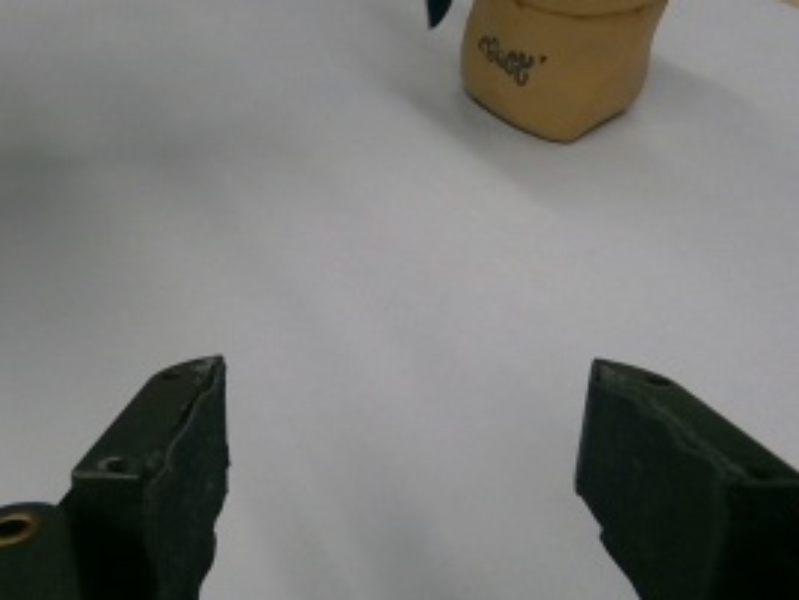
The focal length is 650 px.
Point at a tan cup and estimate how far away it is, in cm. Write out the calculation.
Location: (553, 51)
Edge pixels: (461, 69), (646, 69)
Size in the image = 646 - 461 = 185 px
Actual size: about 8.1 cm
Depth = focal length * actual size / size in the image = 650 * 8.1 / 185 = 28.5 cm
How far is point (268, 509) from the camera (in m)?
0.199
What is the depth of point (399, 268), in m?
0.256
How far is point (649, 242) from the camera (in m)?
0.252
